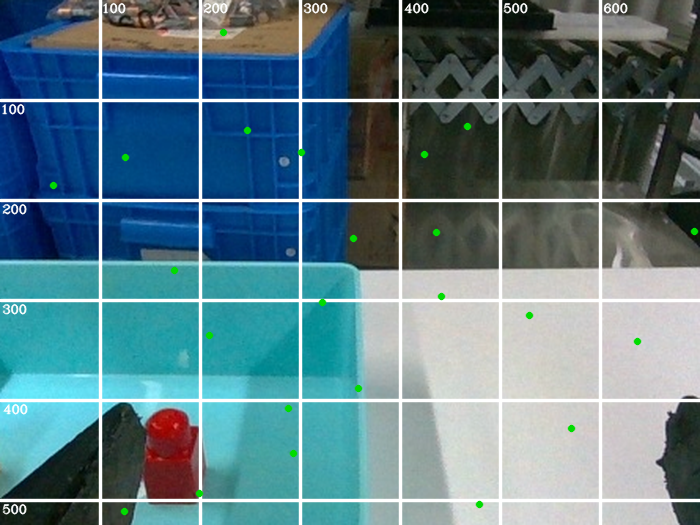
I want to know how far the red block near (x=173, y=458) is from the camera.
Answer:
around 366mm
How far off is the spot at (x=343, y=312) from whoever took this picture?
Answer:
around 463mm
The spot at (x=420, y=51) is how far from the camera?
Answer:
around 1517mm
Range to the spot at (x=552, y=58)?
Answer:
around 1499mm
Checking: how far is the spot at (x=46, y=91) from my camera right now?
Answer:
around 633mm
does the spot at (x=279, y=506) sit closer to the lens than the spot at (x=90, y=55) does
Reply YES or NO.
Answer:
YES
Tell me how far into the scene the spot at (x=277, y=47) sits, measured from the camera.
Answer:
around 697mm
